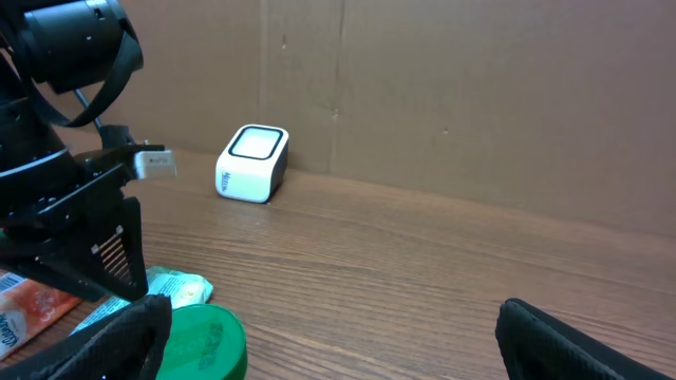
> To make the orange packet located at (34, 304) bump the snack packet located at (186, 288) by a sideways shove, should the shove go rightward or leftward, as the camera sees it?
Rightward.
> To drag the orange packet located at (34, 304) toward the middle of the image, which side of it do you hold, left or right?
Right.
